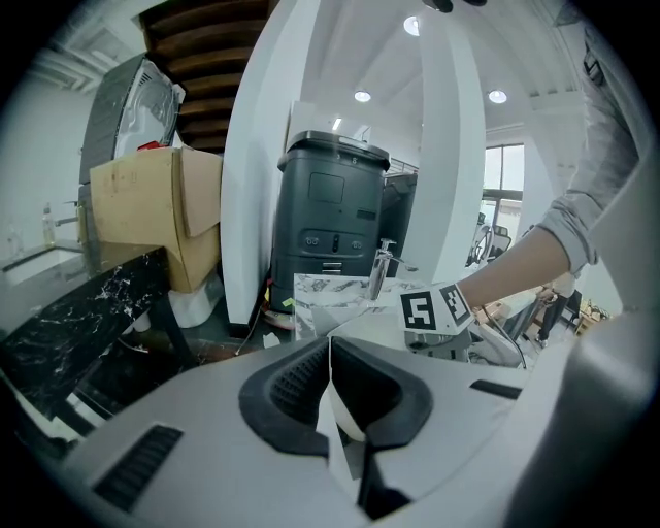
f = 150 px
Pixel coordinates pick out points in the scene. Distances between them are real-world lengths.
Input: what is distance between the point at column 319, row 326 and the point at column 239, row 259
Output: 47 centimetres
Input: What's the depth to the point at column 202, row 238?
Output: 47 centimetres
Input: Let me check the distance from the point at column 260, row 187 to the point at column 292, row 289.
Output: 60 centimetres
